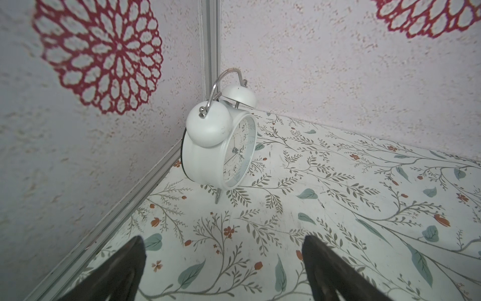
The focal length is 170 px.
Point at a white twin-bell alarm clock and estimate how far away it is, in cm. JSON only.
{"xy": [216, 148], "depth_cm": 17.8}
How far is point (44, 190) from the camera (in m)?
0.19
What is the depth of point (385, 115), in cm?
35.4
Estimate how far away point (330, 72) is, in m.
0.35
